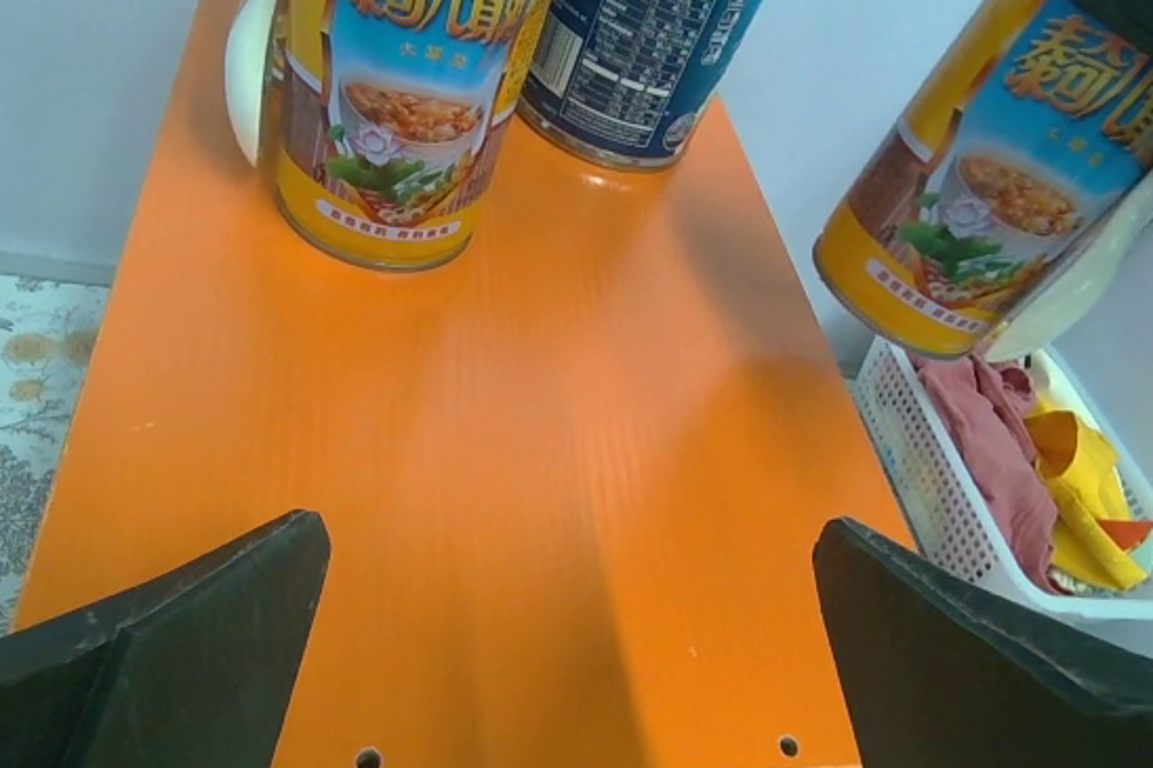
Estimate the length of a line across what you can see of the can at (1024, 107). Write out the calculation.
Real size ≈ 5.9 cm
Endpoints: (949, 52), (1133, 186)
Size in pixels = √((1133 - 949)² + (186 - 52)²) = 228 px
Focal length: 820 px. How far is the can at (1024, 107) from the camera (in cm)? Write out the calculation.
Depth = focal length × real size / size in pixels = 820 × 5.9 / 228 = 21.2 cm
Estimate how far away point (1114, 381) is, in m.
0.85
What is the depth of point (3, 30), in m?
0.51
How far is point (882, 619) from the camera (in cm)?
11.5
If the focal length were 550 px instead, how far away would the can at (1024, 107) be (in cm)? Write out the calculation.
Depth = focal length × real size / size in pixels = 550 × 5.9 / 228 = 14.2 cm
